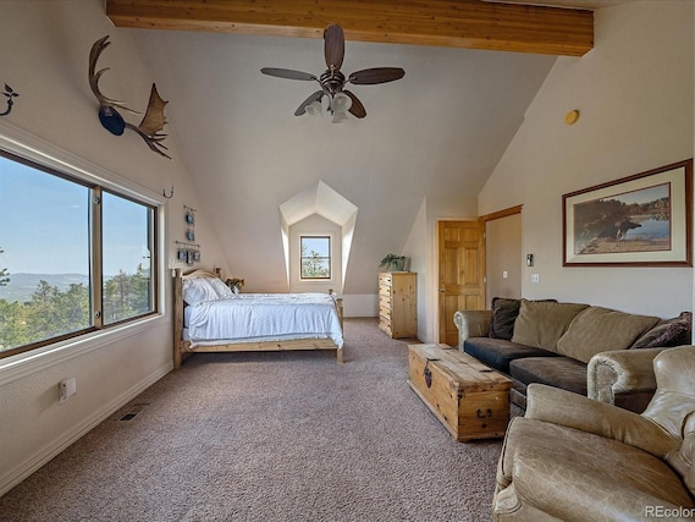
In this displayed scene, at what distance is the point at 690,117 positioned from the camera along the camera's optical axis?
2.34 m

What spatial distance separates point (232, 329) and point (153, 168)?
201 centimetres

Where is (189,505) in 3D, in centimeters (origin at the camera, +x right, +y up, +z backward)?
(-81, -124, -159)

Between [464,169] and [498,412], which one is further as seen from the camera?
[464,169]

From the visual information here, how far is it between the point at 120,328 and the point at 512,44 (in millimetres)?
4329

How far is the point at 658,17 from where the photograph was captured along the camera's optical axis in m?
2.55

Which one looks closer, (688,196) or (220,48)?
(688,196)

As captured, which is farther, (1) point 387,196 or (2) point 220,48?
(1) point 387,196

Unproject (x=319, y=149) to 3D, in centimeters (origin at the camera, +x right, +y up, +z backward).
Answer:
(-40, 152, -435)

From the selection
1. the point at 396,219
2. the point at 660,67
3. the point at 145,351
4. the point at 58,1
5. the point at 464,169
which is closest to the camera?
the point at 58,1

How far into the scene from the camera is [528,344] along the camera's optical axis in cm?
312

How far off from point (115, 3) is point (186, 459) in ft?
11.6

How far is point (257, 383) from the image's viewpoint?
3288 mm

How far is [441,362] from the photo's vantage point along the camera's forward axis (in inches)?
106

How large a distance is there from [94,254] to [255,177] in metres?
2.52

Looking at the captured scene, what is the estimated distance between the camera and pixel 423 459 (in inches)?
80.2

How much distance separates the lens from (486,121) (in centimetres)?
411

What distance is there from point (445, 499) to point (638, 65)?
138 inches

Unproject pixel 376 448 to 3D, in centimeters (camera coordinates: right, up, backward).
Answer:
(19, -125, -214)

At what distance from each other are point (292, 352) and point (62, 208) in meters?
3.05

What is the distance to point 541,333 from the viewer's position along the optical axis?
3.07 meters

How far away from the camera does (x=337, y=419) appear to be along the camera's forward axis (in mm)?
2521

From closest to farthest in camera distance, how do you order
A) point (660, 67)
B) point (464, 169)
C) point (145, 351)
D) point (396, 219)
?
1. point (660, 67)
2. point (145, 351)
3. point (464, 169)
4. point (396, 219)
